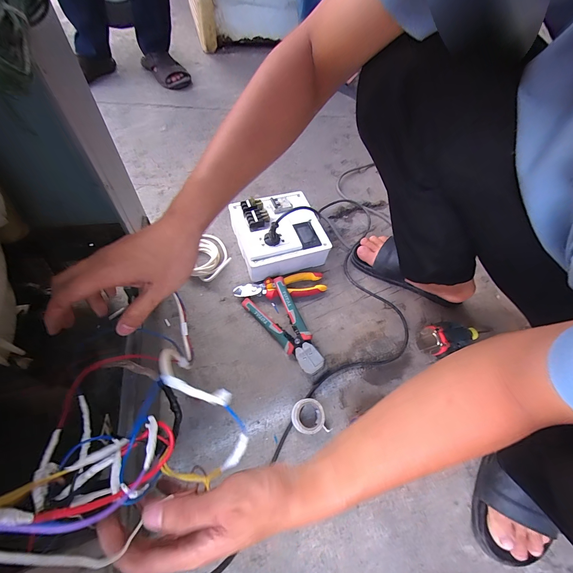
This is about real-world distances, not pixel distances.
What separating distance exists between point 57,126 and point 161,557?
43.8 cm

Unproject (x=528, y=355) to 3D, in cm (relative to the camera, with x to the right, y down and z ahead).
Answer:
(22.4, 6.4, 25.7)

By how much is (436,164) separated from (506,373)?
0.722 ft

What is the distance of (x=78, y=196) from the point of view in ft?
1.439

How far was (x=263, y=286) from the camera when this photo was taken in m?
0.603

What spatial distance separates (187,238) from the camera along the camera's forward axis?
0.291 m

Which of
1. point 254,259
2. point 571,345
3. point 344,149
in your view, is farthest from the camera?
point 344,149

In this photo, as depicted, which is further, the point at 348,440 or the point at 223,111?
the point at 223,111

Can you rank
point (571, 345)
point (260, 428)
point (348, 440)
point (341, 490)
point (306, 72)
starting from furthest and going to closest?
point (260, 428) → point (306, 72) → point (348, 440) → point (341, 490) → point (571, 345)

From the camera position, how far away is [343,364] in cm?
54.8

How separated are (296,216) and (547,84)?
0.467 meters

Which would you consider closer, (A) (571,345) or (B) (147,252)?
(A) (571,345)

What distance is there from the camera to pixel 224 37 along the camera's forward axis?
4.425ft

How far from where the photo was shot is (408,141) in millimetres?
296

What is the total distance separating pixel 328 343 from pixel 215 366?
22.9cm

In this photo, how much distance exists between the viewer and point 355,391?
526mm

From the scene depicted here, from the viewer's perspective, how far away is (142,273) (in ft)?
0.910

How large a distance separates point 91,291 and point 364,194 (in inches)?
29.47

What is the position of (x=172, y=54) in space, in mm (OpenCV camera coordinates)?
(-574, -1170, 1403)

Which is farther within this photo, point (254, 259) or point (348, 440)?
point (254, 259)

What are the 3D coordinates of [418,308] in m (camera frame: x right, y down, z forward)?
(0.298, 0.048, 0.625)

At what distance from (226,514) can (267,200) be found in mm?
589

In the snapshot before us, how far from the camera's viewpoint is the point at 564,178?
23.0 centimetres
